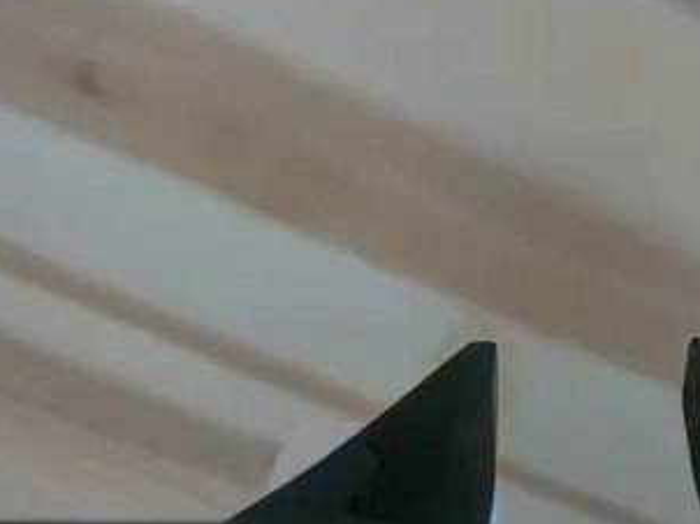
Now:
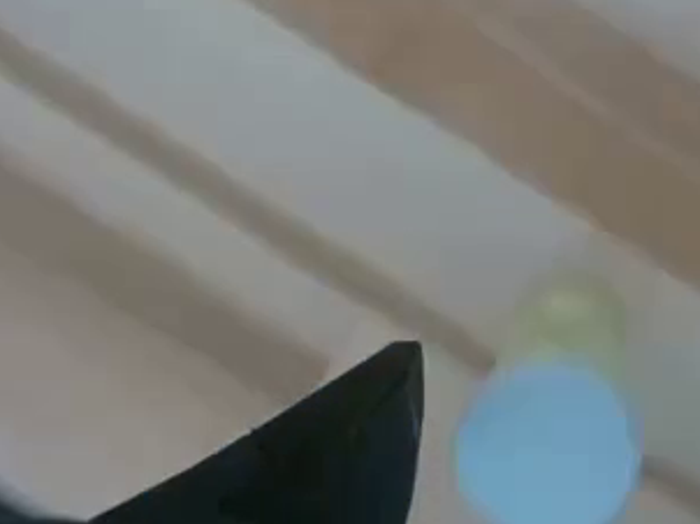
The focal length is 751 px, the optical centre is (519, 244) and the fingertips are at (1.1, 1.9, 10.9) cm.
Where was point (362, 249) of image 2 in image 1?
[296, 354]
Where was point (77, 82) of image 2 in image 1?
[39, 258]
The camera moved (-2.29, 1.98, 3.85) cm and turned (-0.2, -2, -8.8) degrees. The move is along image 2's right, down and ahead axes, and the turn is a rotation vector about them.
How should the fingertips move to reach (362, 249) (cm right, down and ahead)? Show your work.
Match in image 1: (296, 354)
Lens distortion: small
Without the rotation = (296, 354) rotated by (0.2, 2, 8.8) degrees = (310, 317)
Disparity in y = 317 - 249 = 68 px
Pixels from centre = 317 - 244 = 73 px
Depth = (focal length * move down - pixels from centre * move ahead) / disparity = (751 * 1.98 - 73 * 3.85) / 68 = (1486.98 - 281.05) / 68 = 1205.93 / 68 = 17.7 cm
Right of the camera = (x - centre x) * depth / focal length = (362 - 519) * 17.7 / 751 = -3.7 cm
Down from the camera = (y - centre y) * depth / focal length = (249 - 244) * 17.7 / 751 = 0.1 cm
From the fingertips = (right, down, depth) - fingertips = (-3.7, 0.1, 17.7) - (1.1, 1.9, 10.9) = (-4.8, -1.8, 6.8) cm
Between the fingers? no
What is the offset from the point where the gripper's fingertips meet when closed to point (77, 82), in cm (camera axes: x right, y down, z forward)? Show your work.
Match in image 1: (39, 258)
Lens distortion: small
Without the rotation = (39, 258) rotated by (0.2, 2, 8.8) degrees = (79, 185)
Disparity in y = 185 - 82 = 103 px
Pixels from centre = 185 - 244 = -59 px
Depth = (focal length * move down - pixels from centre * move ahead) / disparity = (751 * 1.98 - (-59) * 3.85) / 103 = (1486.98 - (-227.15)) / 103 = 1714.13 / 103 = 16.6 cm
Right of the camera = (x - centre x) * depth / focal length = (77 - 519) * 16.6 / 751 = -9.8 cm
Down from the camera = (y - centre y) * depth / focal length = (82 - 244) * 16.6 / 751 = -3.6 cm
From the fingertips = (right, down, depth) - fingertips = (-9.8, -3.6, 16.6) - (1.1, 1.9, 10.9) = (-10.9, -5.5, 5.7) cm
Between the fingers? no
